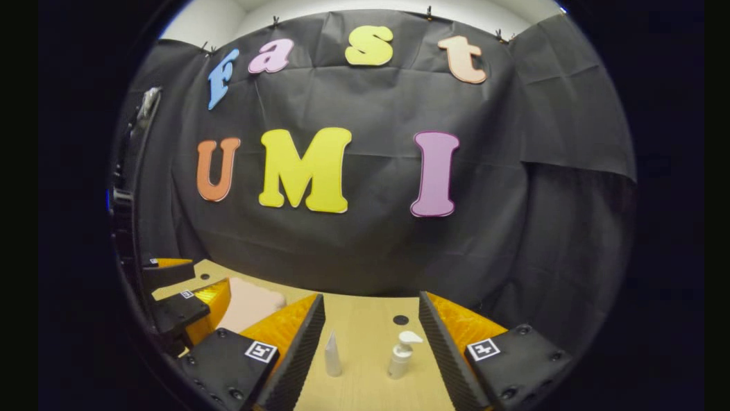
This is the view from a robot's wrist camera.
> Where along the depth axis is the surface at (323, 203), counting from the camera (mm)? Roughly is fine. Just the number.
765
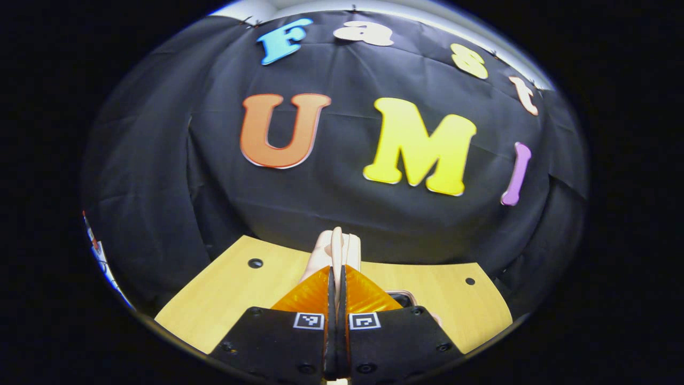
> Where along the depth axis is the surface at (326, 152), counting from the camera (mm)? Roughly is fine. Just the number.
494
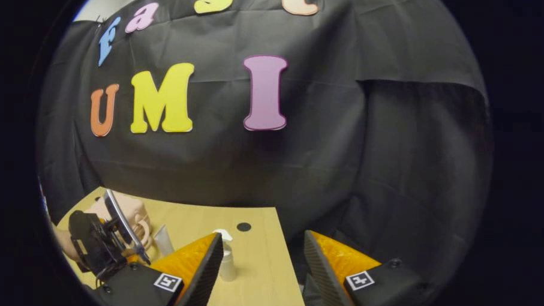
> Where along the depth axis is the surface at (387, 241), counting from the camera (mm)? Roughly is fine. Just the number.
645
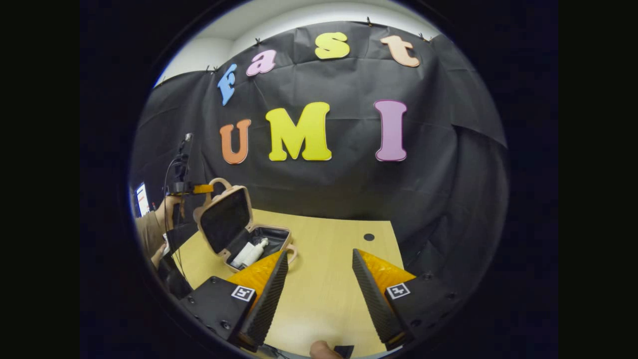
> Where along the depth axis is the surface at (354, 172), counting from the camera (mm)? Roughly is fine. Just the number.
769
